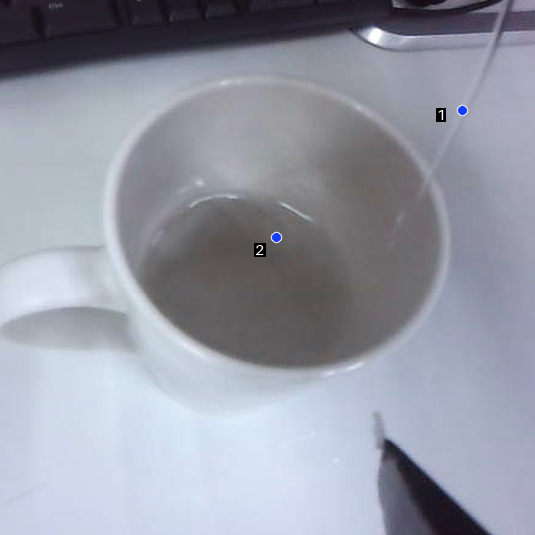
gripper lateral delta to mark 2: 30 millimeters to the right
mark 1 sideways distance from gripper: 144 millimeters to the right
